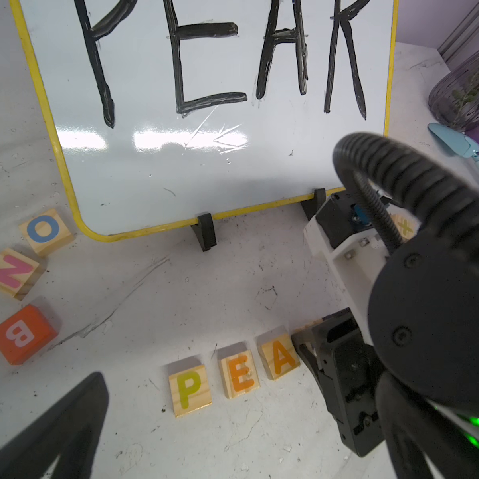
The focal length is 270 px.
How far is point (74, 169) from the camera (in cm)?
21.5
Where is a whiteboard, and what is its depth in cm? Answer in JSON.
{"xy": [160, 160], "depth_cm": 23.9}
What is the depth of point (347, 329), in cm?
18.1
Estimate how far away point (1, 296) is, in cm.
21.9
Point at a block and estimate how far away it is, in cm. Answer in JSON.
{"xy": [24, 331], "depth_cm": 20.2}
